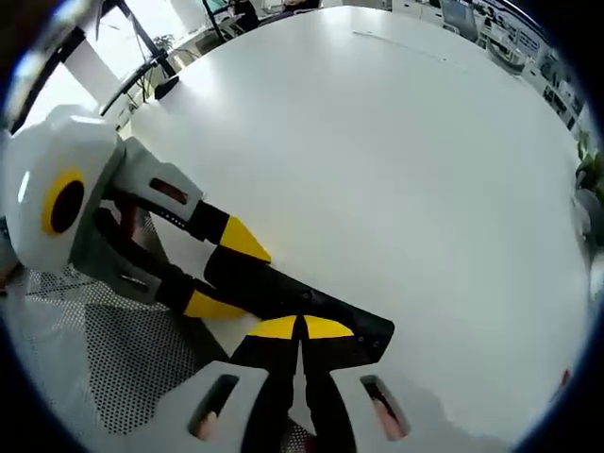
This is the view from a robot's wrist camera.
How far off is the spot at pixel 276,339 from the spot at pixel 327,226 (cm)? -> 9.9cm
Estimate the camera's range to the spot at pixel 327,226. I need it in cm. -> 15.8cm
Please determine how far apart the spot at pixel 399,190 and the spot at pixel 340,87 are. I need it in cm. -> 17.1cm
